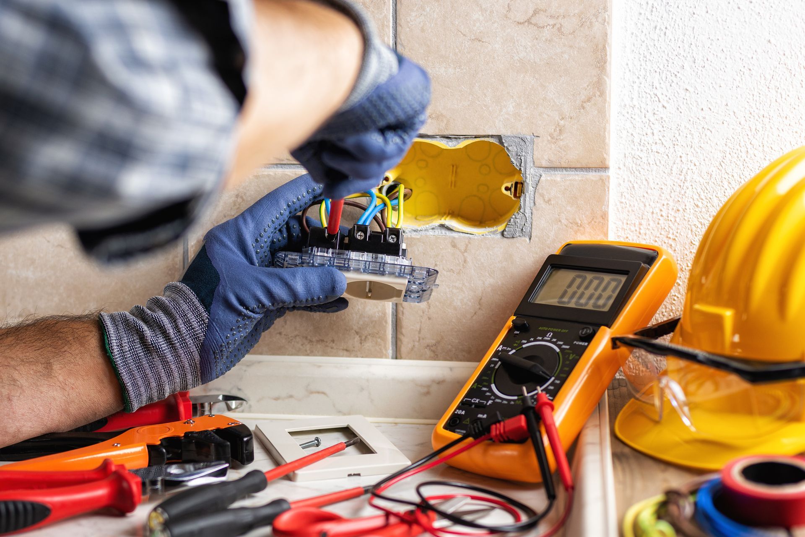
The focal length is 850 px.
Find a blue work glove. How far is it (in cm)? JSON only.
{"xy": [221, 300], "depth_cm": 57.5}
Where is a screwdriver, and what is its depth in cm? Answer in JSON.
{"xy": [232, 488], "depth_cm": 43.8}
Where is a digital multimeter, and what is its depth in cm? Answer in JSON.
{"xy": [559, 347], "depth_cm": 52.4}
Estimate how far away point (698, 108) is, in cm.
58.9
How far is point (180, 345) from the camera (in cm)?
57.1
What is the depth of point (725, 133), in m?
0.586
